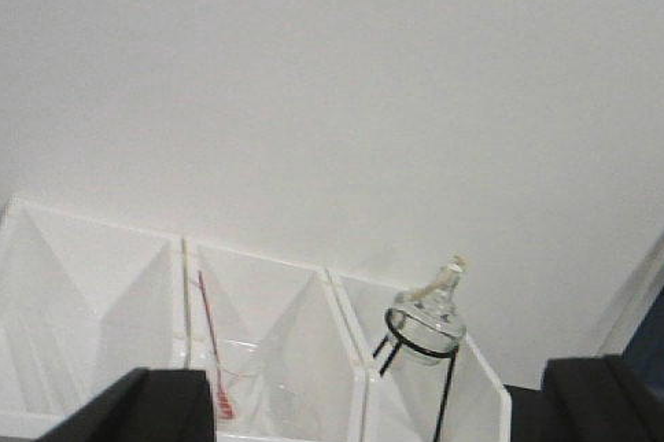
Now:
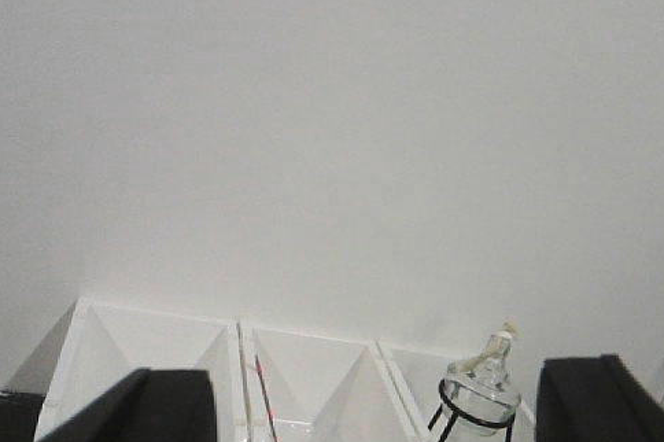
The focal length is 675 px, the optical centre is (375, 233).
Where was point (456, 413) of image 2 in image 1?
[400, 342]
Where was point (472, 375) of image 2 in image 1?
[420, 305]
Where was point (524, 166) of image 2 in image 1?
[490, 98]
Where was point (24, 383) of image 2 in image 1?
out of view
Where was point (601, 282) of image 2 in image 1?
[556, 223]
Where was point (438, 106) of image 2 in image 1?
[406, 25]
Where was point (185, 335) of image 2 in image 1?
[127, 247]
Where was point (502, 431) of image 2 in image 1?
[445, 361]
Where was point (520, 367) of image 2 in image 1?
[467, 300]
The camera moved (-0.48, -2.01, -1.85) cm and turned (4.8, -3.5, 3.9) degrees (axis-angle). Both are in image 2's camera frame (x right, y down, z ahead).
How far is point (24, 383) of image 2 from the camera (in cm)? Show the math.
Same point in image 1: out of view, so can't triangulate
Estimated depth: about 68.6 cm
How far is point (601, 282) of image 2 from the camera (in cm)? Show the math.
Same point in image 1: (556, 223)
Lens distortion: small
Corrected for the turn = (556, 223) rotated by (-4.8, 3.5, -3.9) degrees = (602, 266)
Shift in y = 266 - 282 = -16 px
Pixels from centre = 266 - 233 = 33 px
Depth = (focal length * move down - pixels from centre * move ahead) / shift = (675 * (-2.01) - 33 * (-1.85)) / (-16) = (-1356.75 - (-61.05)) / (-16) = -1295.7 / (-16) = 81.0 cm
